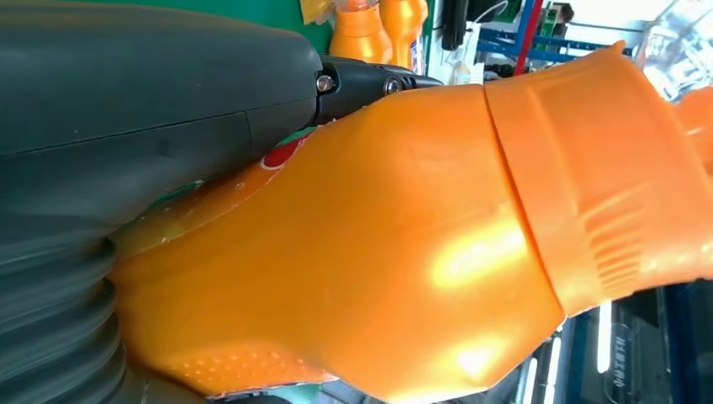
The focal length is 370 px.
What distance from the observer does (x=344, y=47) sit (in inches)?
17.20

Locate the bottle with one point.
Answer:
[404, 236]
